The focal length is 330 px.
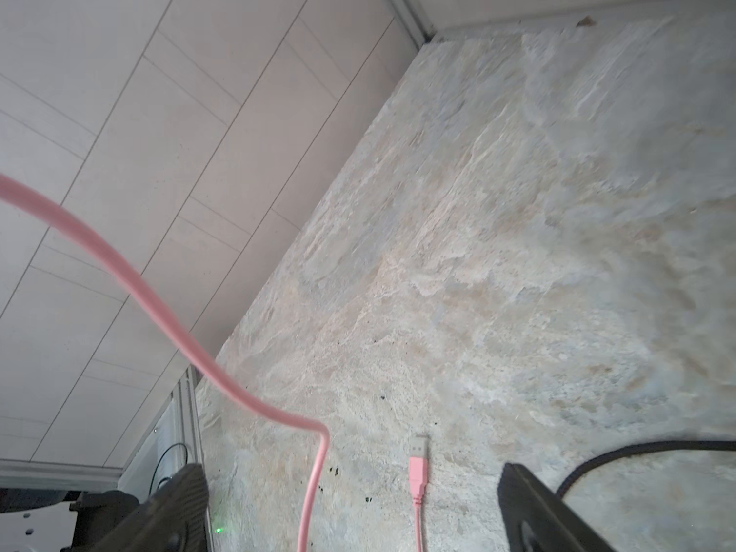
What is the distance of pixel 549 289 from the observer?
0.890 feet

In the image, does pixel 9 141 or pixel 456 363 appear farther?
pixel 9 141

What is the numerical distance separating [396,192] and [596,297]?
0.875 ft

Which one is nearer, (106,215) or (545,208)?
(545,208)

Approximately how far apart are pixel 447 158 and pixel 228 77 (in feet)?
1.154

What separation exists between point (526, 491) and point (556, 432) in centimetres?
18.3

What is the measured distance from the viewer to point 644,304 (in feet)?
0.754

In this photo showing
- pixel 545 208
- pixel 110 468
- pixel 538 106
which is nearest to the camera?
pixel 545 208

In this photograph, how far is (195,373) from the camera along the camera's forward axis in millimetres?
639

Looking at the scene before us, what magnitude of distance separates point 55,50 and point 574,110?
0.598 meters

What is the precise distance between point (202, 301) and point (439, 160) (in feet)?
1.590

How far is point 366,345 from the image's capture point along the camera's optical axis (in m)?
0.371

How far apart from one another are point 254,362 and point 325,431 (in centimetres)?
21.3

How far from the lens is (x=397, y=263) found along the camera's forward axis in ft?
1.296

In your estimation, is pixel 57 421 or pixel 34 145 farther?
pixel 57 421

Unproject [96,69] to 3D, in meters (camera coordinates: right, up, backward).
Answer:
(-0.358, 0.254, -0.428)

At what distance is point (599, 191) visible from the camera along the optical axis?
0.281 meters

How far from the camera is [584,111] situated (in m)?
0.322

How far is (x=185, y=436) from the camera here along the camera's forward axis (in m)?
0.554

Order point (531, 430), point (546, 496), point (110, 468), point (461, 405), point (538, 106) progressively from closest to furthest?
point (546, 496), point (531, 430), point (461, 405), point (538, 106), point (110, 468)

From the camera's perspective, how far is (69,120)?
17.02 inches

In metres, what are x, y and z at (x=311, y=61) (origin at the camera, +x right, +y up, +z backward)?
(-0.094, 0.325, -0.549)

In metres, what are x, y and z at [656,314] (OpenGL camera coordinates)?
(0.186, -0.024, -0.223)
